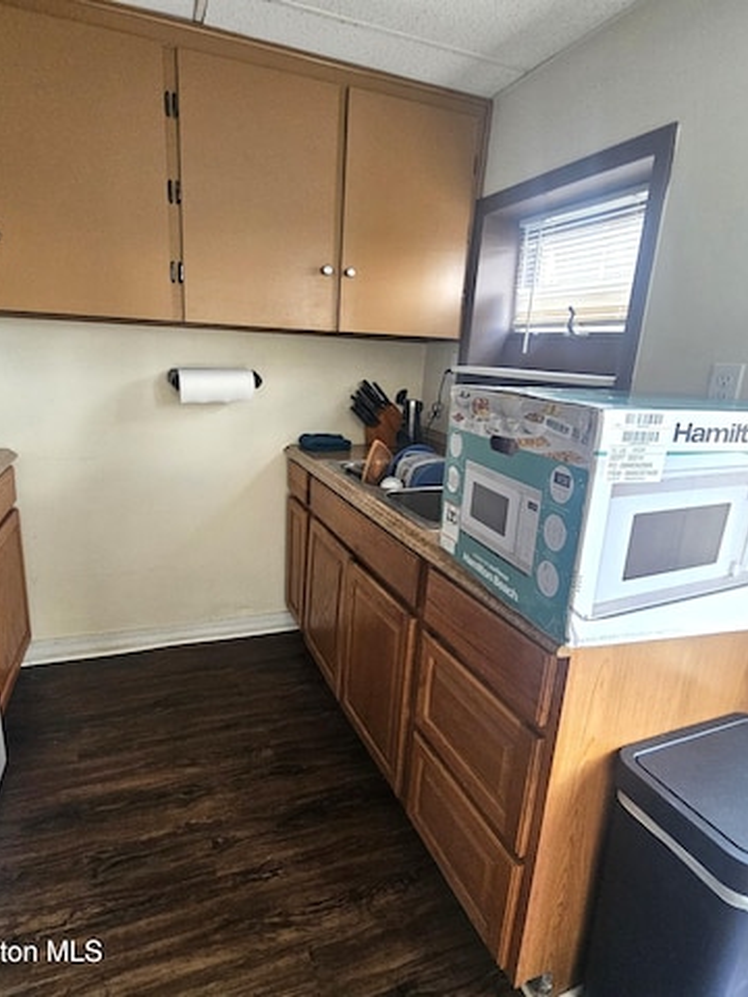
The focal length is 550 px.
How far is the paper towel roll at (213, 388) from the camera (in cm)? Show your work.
Edges: (176, 386), (260, 386)
Physical size: about 33.0 cm
Apparent size = 260 - 176 = 84 px
Distance = focal length * physical size / apparent size = 550 * 33.0 / 84 = 216.1 cm
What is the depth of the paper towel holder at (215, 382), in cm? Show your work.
Edges: (169, 383), (262, 383)
Physical size: about 36.9 cm
Apparent size = 262 - 169 = 93 px
Distance = focal length * physical size / apparent size = 550 * 36.9 / 93 = 218.2 cm
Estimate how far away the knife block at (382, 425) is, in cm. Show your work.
Edges: (391, 404), (391, 451)
Physical size: about 20.7 cm
Apparent size = 451 - 404 = 47 px
Distance = focal length * physical size / apparent size = 550 * 20.7 / 47 = 242.2 cm
